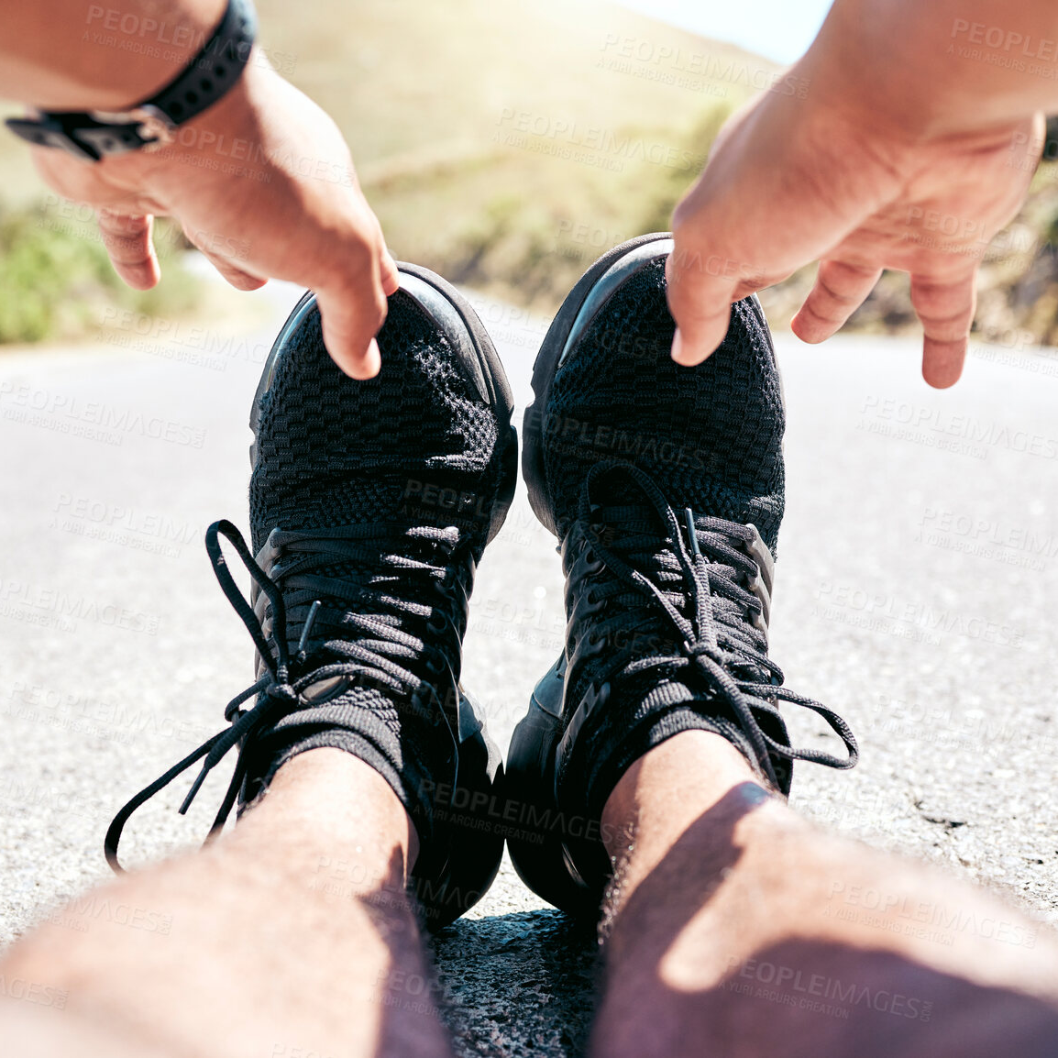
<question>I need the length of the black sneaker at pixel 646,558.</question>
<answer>280 millimeters.</answer>
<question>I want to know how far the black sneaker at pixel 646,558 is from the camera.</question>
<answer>521 millimeters.</answer>
